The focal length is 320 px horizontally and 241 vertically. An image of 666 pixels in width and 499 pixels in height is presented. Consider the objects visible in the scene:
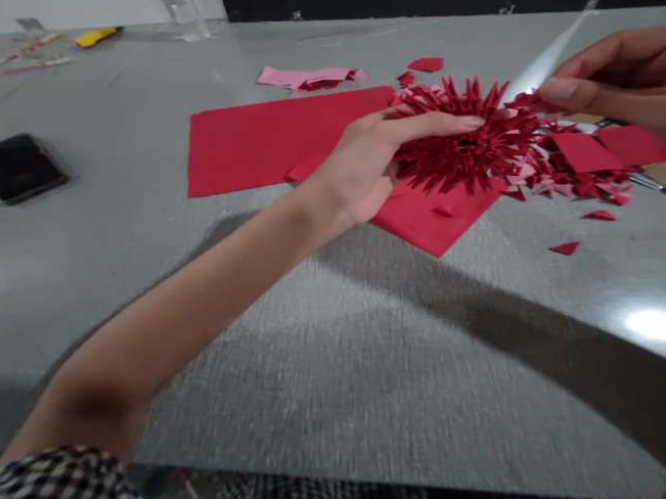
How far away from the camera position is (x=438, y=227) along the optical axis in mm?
325

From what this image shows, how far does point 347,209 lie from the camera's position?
184 millimetres

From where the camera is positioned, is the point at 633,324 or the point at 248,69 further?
the point at 248,69

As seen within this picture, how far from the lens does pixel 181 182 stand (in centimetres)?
38.7

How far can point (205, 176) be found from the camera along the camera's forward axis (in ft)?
1.257

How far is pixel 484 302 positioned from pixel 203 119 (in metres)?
0.479

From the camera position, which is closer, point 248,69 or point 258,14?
point 248,69

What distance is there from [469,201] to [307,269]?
19.3 centimetres

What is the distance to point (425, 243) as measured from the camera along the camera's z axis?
0.317m

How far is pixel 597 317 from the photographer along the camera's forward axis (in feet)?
0.914

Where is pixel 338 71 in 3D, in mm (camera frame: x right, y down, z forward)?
(9, -384, 467)

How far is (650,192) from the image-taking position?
13.00 inches

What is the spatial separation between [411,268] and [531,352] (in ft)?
0.395

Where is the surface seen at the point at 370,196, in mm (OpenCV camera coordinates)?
(23, -43, 191)

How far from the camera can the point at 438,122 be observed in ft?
0.529

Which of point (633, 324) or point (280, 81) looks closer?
point (633, 324)

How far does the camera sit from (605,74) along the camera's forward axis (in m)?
0.154

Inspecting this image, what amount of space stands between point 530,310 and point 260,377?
231mm

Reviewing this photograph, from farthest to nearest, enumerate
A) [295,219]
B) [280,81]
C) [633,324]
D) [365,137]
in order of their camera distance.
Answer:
[280,81] → [633,324] → [295,219] → [365,137]

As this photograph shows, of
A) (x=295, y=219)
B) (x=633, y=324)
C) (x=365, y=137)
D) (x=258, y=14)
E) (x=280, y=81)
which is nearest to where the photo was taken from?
(x=365, y=137)

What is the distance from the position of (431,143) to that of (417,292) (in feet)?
0.574

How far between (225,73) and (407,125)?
52.1 cm

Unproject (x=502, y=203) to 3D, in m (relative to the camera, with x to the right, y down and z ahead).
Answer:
(0.182, -0.065, 0.335)
